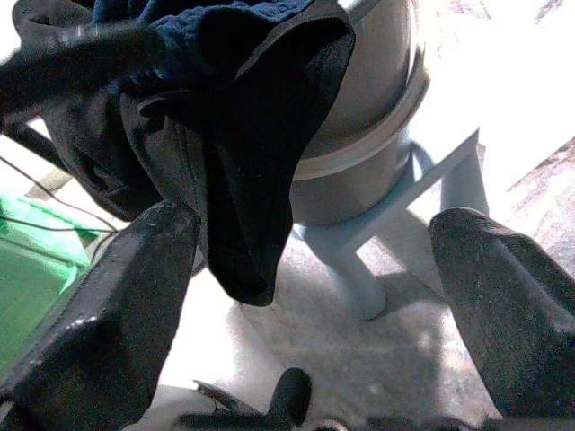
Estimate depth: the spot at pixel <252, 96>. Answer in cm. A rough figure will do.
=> 20 cm
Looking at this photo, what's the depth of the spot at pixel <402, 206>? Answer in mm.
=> 493 mm
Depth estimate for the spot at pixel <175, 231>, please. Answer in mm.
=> 84 mm
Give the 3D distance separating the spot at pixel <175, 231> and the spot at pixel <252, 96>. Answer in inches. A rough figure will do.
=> 5 in
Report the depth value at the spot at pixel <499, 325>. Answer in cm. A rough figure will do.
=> 7 cm
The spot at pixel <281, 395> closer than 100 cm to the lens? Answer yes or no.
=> yes
